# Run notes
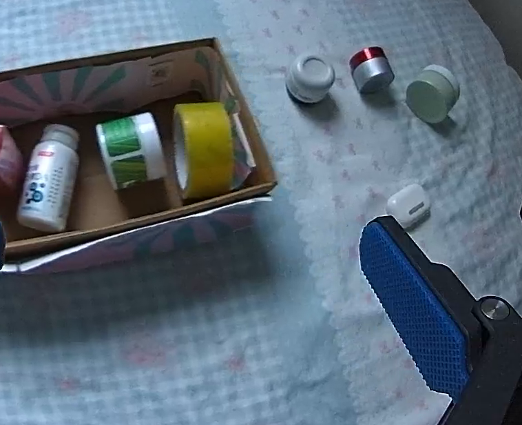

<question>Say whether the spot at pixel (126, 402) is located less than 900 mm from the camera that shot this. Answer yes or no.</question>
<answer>Yes.</answer>
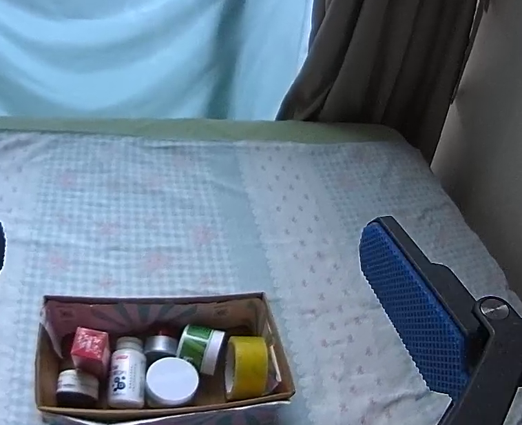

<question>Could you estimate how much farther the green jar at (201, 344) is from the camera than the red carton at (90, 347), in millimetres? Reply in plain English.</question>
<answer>Roughly 83 mm farther from the camera.</answer>
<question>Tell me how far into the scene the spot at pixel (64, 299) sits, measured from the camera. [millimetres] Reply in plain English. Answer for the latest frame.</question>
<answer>Somewhere near 535 mm.</answer>
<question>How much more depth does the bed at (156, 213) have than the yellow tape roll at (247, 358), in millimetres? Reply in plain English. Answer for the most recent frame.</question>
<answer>That's about 256 mm.</answer>
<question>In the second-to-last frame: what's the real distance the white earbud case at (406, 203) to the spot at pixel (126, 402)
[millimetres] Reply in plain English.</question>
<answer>roughly 378 mm</answer>
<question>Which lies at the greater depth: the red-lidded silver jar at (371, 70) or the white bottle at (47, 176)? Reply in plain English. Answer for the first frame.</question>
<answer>It would be the red-lidded silver jar.</answer>
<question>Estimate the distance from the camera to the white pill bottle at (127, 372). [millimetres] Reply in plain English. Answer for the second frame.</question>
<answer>536 mm or so.</answer>
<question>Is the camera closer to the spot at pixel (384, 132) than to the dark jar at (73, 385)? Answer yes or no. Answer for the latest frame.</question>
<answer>No.</answer>
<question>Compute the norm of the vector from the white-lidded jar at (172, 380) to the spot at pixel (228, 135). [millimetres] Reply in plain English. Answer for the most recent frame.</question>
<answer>Straight line: 627 mm.</answer>
